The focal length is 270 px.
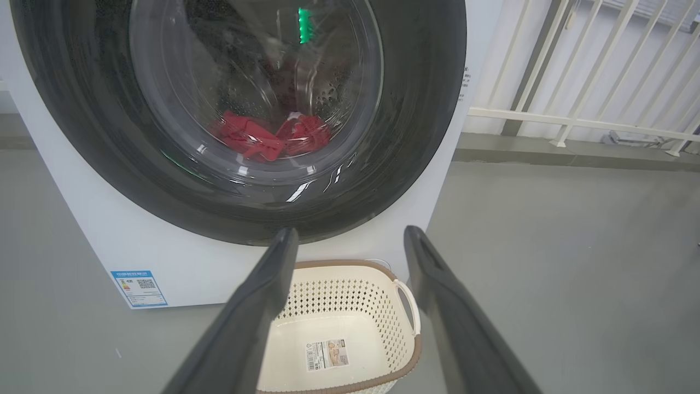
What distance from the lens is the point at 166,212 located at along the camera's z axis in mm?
369

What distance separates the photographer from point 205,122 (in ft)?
1.426

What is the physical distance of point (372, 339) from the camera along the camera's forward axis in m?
0.555

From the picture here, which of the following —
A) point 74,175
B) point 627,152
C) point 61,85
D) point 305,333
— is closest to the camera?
point 61,85

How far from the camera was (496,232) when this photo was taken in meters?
0.922

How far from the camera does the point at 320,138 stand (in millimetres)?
464

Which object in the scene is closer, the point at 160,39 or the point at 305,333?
the point at 160,39

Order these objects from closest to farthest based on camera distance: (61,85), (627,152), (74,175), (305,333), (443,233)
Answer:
1. (61,85)
2. (74,175)
3. (305,333)
4. (443,233)
5. (627,152)

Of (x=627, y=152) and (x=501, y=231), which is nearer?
(x=501, y=231)

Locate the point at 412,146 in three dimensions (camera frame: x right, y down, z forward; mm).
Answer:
(87, -93, 369)

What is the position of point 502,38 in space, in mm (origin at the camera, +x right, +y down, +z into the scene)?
(729, -840, 1227)

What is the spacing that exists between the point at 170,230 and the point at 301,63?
337mm

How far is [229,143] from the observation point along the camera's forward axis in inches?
18.01

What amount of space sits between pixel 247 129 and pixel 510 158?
1468 millimetres

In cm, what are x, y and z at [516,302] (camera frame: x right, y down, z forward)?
(43.4, 23.4, 68.2)

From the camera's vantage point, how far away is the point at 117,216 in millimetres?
395

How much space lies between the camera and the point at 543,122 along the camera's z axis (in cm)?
148.7

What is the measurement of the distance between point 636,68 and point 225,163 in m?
2.083

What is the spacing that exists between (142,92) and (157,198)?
137mm

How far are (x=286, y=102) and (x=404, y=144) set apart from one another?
22.0cm

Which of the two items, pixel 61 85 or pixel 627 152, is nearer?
pixel 61 85

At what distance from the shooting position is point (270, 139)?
458 millimetres

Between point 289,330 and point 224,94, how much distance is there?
462 millimetres
